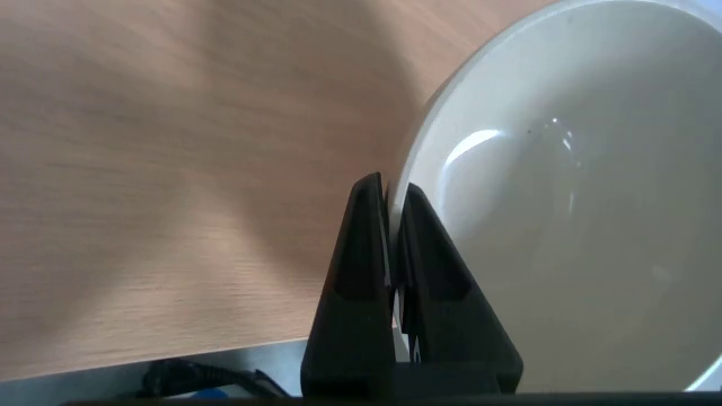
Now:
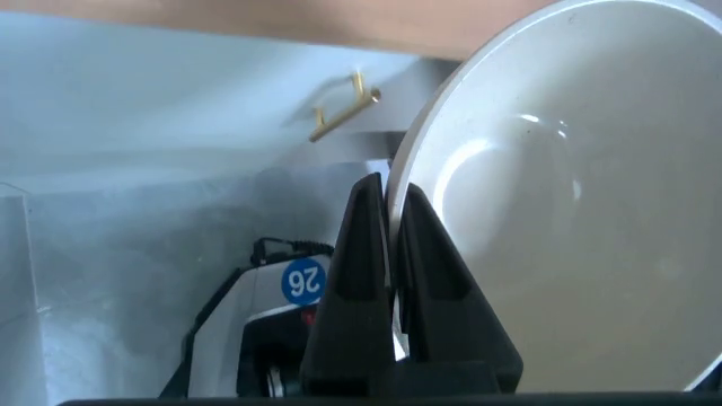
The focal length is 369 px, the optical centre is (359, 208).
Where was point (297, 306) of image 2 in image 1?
out of view
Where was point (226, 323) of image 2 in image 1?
out of view
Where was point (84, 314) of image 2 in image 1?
out of view
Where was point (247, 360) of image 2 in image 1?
out of view
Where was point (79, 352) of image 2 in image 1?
out of view
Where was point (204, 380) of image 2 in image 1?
out of view
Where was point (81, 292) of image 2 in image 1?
out of view
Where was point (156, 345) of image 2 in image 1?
out of view
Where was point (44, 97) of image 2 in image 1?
out of view
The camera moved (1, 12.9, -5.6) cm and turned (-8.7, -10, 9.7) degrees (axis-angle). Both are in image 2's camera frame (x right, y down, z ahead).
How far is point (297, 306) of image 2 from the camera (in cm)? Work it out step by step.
In image 1: out of view, so can't triangulate
Depth ≈ 73.6 cm
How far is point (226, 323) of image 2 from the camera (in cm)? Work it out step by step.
In image 1: out of view, so can't triangulate
Depth ≈ 68.0 cm
